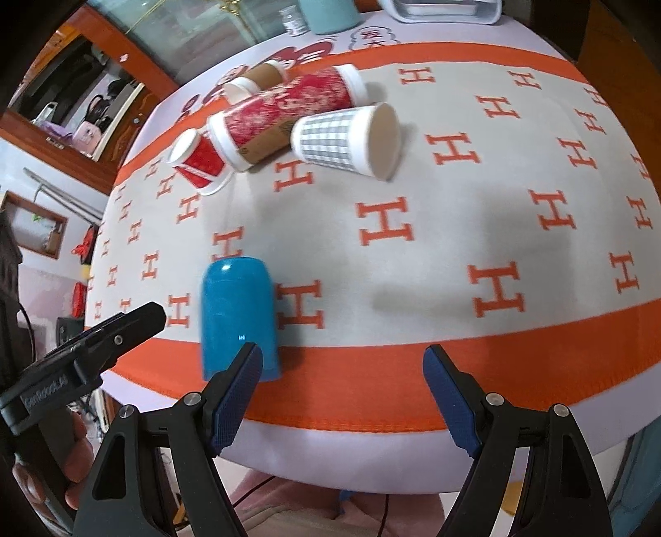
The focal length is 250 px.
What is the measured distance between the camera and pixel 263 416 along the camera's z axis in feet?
0.723

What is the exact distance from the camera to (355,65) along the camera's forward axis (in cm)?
29.1

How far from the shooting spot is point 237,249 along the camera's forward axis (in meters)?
0.268

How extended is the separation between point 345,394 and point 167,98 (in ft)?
3.228

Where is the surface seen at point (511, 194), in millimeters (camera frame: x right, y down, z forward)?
(165, -87, 195)

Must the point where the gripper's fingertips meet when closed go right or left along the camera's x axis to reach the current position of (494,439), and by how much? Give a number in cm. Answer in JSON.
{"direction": "right", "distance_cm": 4.4}

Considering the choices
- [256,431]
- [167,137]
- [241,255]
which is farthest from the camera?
[167,137]

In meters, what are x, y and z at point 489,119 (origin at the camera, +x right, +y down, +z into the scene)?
(0.174, -0.193, 0.215)

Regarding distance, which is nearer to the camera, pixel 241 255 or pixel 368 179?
pixel 368 179

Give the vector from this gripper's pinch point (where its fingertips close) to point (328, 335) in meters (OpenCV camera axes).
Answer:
(-0.013, 0.009, 0.091)

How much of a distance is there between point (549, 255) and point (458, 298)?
4.11 inches

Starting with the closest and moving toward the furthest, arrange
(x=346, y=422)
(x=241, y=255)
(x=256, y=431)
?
(x=346, y=422) < (x=256, y=431) < (x=241, y=255)

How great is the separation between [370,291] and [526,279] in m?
0.143

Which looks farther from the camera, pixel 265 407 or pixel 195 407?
pixel 265 407

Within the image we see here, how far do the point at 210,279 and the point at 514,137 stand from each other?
0.351 m

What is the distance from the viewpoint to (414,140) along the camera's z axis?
0.769ft

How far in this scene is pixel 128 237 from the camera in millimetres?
368

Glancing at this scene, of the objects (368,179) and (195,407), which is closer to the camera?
(195,407)

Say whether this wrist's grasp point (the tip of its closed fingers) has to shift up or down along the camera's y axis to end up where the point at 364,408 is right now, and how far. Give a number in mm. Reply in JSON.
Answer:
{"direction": "down", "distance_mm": 71}

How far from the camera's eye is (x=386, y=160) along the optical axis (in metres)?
0.213

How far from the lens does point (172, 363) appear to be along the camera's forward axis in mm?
267

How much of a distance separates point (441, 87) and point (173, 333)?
47.8cm

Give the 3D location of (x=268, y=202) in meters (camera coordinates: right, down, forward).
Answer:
(-0.083, -0.091, 0.269)

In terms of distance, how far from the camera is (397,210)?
0.738 ft

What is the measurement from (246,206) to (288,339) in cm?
16.4

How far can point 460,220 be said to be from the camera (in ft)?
0.676

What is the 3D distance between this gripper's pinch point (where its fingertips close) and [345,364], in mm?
88
